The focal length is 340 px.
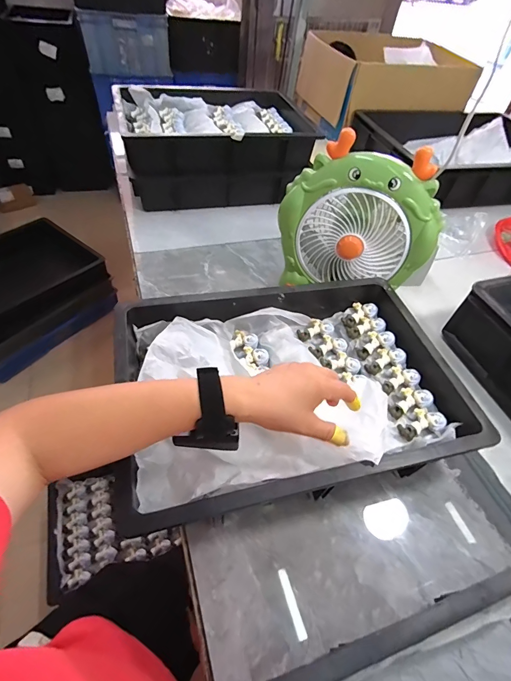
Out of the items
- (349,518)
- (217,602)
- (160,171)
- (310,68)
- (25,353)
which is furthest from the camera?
(25,353)

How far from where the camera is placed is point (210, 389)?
30.3 cm

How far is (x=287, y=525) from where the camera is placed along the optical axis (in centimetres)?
41.4

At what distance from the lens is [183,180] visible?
0.776 meters

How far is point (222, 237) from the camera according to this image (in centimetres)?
83.5

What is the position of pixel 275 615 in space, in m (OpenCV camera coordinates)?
(0.021, 0.286, 0.357)

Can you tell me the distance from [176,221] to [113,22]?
66.07 inches

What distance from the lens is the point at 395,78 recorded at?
1034 millimetres

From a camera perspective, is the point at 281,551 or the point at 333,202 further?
the point at 333,202

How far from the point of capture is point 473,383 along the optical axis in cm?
60.0

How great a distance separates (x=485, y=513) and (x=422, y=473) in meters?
0.085

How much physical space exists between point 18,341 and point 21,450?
1.541m

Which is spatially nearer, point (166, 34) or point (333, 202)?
point (333, 202)

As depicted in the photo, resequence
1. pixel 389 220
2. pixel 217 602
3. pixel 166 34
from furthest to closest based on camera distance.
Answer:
pixel 166 34, pixel 389 220, pixel 217 602

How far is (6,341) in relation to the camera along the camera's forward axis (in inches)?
59.23

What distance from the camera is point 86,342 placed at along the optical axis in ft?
5.687

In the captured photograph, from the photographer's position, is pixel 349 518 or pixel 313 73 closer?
pixel 349 518

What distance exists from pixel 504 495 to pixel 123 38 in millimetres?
2499

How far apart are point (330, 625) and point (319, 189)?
0.557 meters

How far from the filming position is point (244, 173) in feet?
2.607

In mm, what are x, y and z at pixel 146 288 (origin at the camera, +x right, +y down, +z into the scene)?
(-209, -100, 660)

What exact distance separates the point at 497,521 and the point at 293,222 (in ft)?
1.681

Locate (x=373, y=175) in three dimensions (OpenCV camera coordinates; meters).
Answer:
(0.171, -0.239, 0.498)
